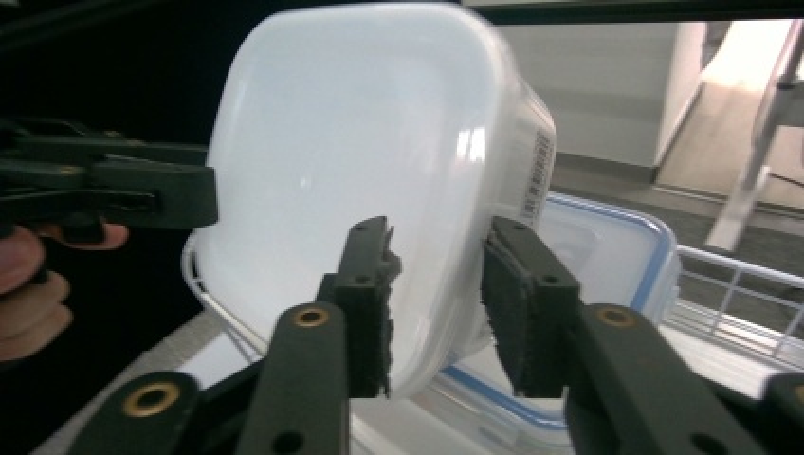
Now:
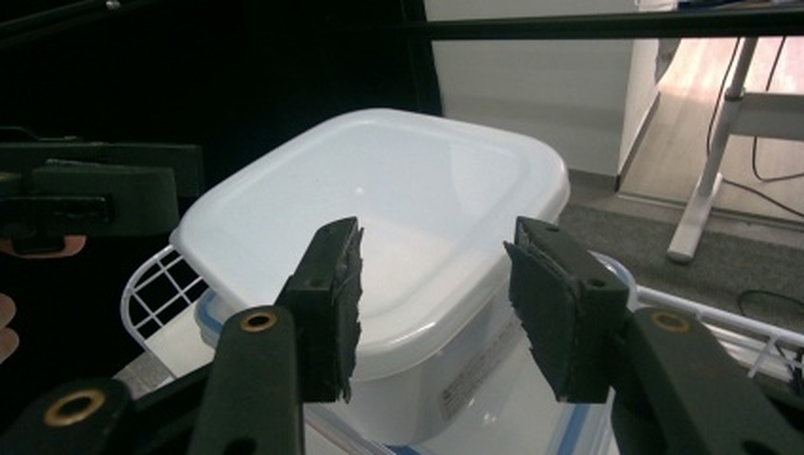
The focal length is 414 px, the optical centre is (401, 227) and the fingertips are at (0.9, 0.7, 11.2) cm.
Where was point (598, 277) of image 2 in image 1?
[647, 167]
